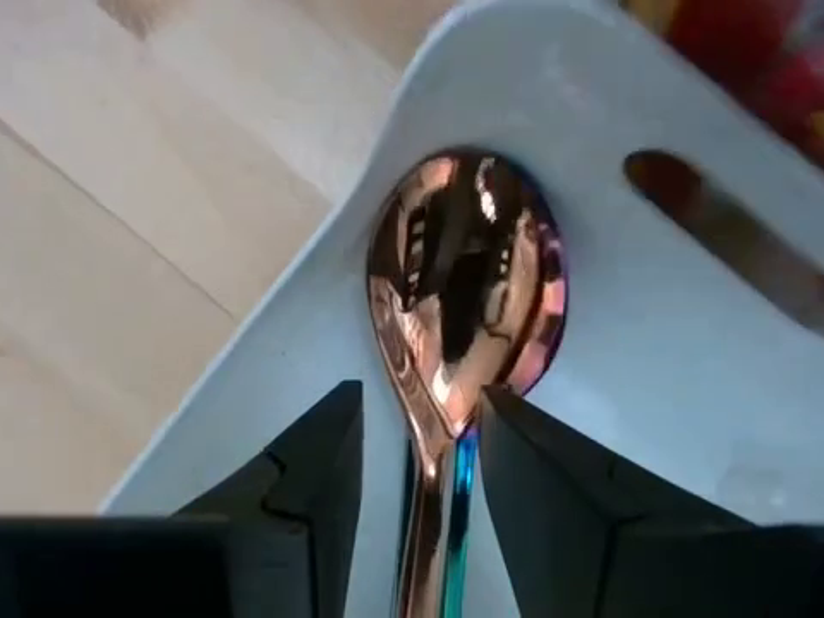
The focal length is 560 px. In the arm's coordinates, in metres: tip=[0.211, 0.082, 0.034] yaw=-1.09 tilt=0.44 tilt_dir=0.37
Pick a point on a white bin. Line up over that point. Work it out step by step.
White bin: pixel (629, 387)
Where the gripper would land: (407, 394)
Offset right in the picture ≈ 0.064 m
Offset up in the picture ≈ 0.002 m
Picture right, in the arm's axes = (cos(yaw), sin(yaw)) = (cos(-1.09), sin(-1.09)) = (0.462, -0.887)
Picture up, in the arm's axes = (-sin(yaw), cos(yaw)) = (0.887, 0.462)
Move = offset right · picture right + offset up · picture up = 0.064 · (0.462, -0.887) + 0.002 · (0.887, 0.462) = (0.031, -0.056) m
New position = tip + move = (0.211, 0.082) + (0.031, -0.056) = (0.242, 0.026) m
Length of the move = √(0.031² + (-0.056)²) = 0.064 m
Lined up to begin with (within 0.02 m)? 0.064 ≥ 0.02, so no
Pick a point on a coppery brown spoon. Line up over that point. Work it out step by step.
Coppery brown spoon: pixel (466, 301)
Where the gripper would land: (407, 394)
Offset right in the picture ≈ 0.015 m
Offset up in the picture ≈ 0.024 m
Picture right, in the arm's axes = (cos(yaw), sin(yaw)) = (cos(-1.09), sin(-1.09)) = (0.462, -0.887)
Picture up, in the arm's axes = (-sin(yaw), cos(yaw)) = (0.887, 0.462)
Move = offset right · picture right + offset up · picture up = 0.015 · (0.462, -0.887) + 0.024 · (0.887, 0.462) = (0.028, -0.002) m
New position = tip + move = (0.211, 0.082) + (0.028, -0.002) = (0.239, 0.080) m
Length of the move = √(0.028² + (-0.002)²) = 0.028 m
Lined up to begin with (within 0.02 m)? 0.028 ≥ 0.02, so no
